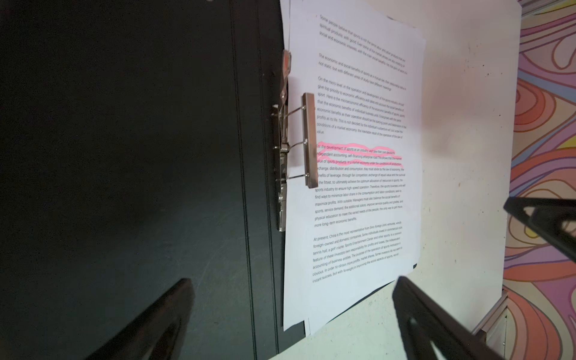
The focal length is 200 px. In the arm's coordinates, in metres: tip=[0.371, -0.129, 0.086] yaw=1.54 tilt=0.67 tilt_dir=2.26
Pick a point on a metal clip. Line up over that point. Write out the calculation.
Metal clip: at (307, 140)
Spot straight below the gripper: (237, 243)
Gap right in the image ≈ 0.052 m
Gap up in the image ≈ 0.076 m
Image right, in the arm's axes = (cos(yaw), sin(yaw)) = (cos(1.54), sin(1.54)) = (0.031, 1.000)
Image up, in the arm's axes = (-sin(yaw), cos(yaw)) = (-1.000, 0.031)
Move = gap right × image right + gap up × image up = 0.052 × (0.031, 1.000) + 0.076 × (-1.000, 0.031) = (-0.074, 0.054) m
Goal = tip + move = (0.371, -0.129) + (-0.074, 0.054) = (0.297, -0.075) m
Length of the move = √((-0.074)² + 0.054²) = 0.092 m
Lined up to begin with (within 0.02 m)? 0.092 ≥ 0.02, so no
